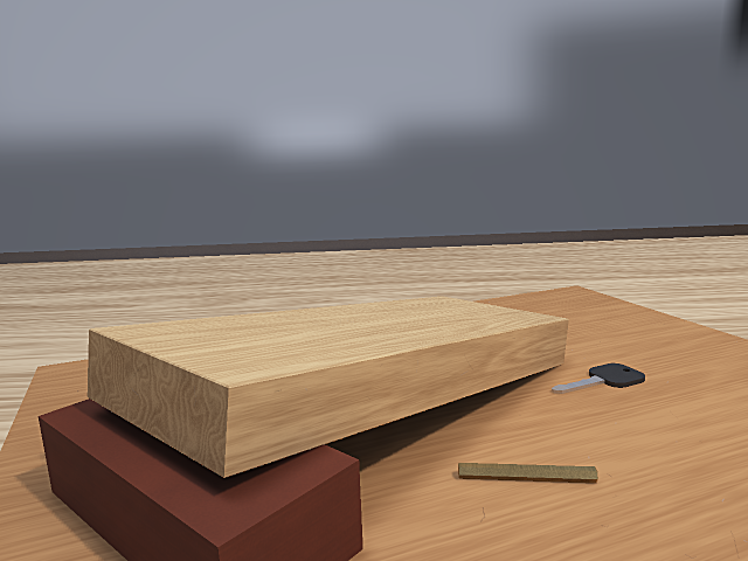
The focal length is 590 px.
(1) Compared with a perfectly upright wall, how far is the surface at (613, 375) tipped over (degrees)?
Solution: 88
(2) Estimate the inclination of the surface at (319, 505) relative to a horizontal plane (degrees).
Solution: 90
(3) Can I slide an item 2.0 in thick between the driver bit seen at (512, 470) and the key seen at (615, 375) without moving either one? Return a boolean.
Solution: true
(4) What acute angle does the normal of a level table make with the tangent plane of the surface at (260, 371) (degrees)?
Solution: 80
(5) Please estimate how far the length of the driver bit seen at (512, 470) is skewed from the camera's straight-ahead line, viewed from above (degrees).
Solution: 83
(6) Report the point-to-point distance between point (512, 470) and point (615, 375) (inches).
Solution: 4.8
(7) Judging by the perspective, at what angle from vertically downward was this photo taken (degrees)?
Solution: 76
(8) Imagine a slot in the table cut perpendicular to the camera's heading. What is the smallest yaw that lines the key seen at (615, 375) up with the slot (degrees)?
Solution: 24
